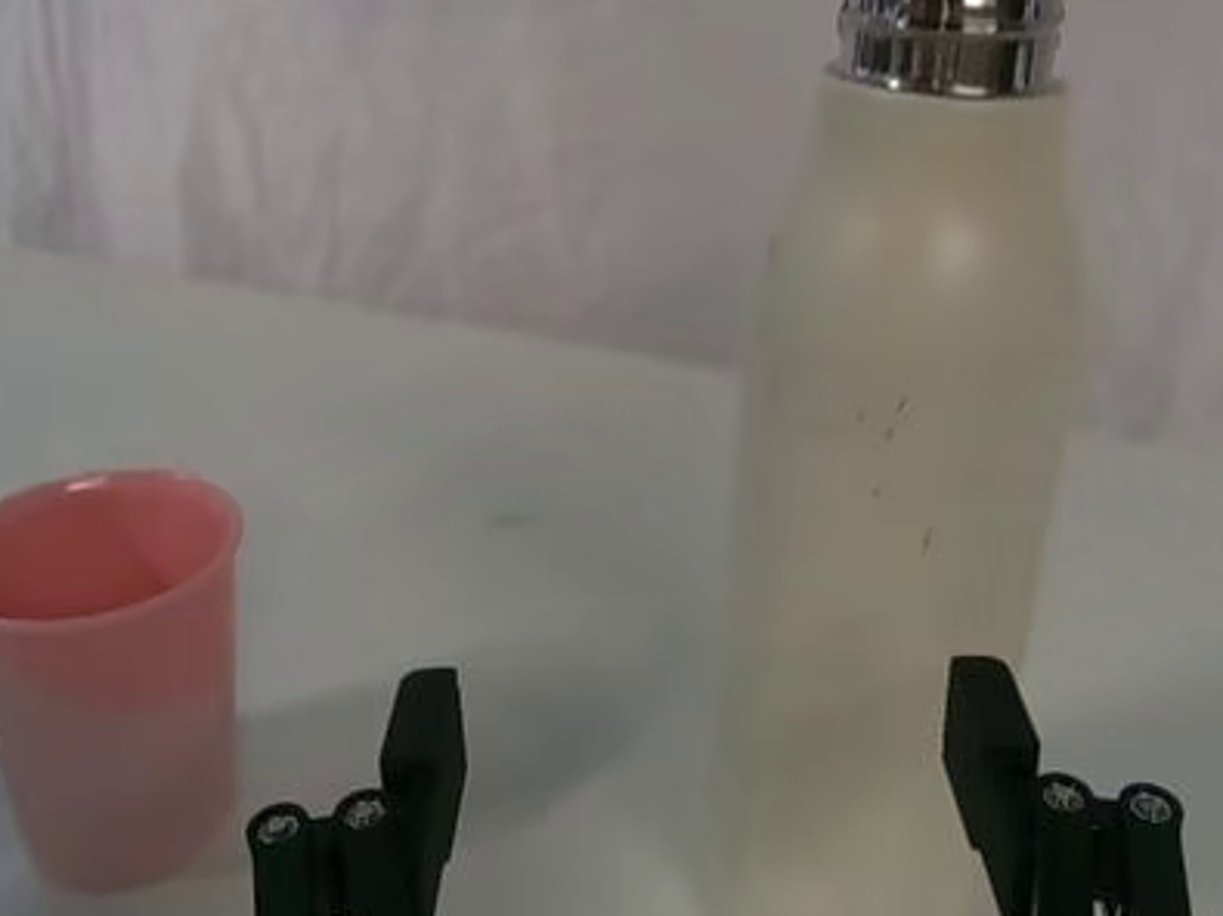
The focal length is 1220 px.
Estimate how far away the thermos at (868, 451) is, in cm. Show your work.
True span ~ 5.8 cm
Edge pixels: (742, 439), (1053, 470)
Span in pixels = sqrt((1053 - 742)**2 + (470 - 439)**2) = 313 px
Depth = focal length * true span / span in pixels = 1220 * 5.8 / 313 = 22.6 cm
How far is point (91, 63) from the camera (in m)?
0.732
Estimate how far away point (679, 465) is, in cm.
50.3
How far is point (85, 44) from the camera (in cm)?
72.9
